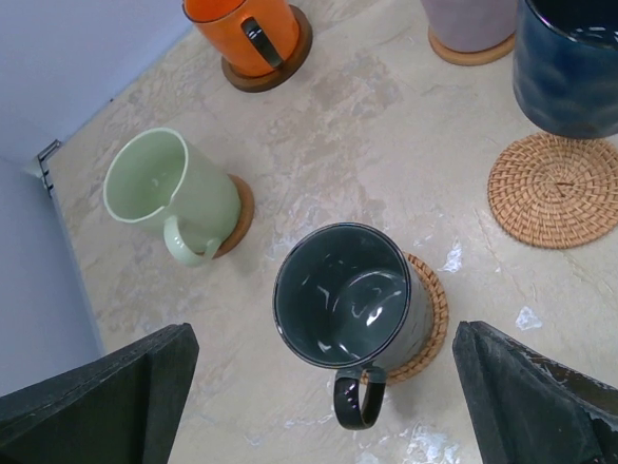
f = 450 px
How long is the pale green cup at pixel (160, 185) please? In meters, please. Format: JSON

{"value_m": 0.118}

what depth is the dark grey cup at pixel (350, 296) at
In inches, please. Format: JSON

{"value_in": 14.0}

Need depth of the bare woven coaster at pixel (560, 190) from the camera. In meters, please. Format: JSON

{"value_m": 0.333}

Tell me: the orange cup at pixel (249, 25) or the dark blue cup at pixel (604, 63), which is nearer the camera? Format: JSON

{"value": "dark blue cup"}

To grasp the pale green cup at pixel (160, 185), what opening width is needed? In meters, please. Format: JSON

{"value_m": 0.077}

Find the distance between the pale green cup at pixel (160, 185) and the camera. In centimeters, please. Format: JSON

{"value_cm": 41.9}

